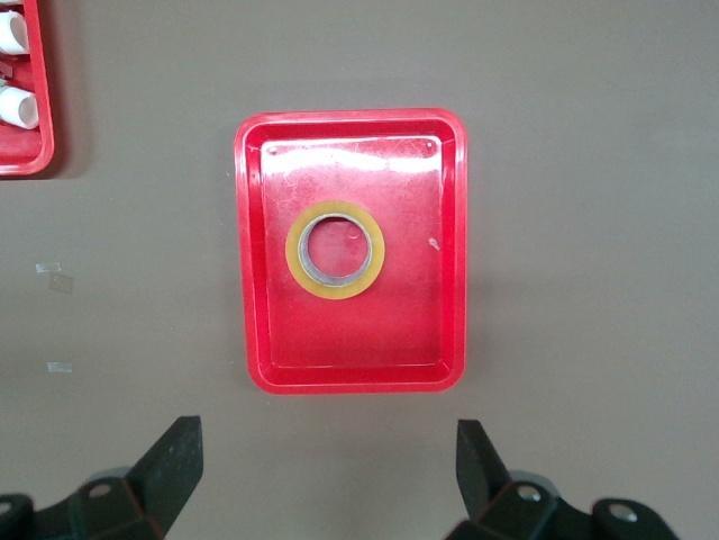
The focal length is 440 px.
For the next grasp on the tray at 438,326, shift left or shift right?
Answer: right
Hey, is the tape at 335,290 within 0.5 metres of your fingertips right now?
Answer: yep
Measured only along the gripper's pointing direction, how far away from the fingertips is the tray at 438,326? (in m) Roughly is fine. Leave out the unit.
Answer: 0.38
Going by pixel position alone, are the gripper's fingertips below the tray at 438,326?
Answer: yep
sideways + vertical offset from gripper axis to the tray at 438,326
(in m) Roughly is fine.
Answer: 0.11 right / 0.05 down
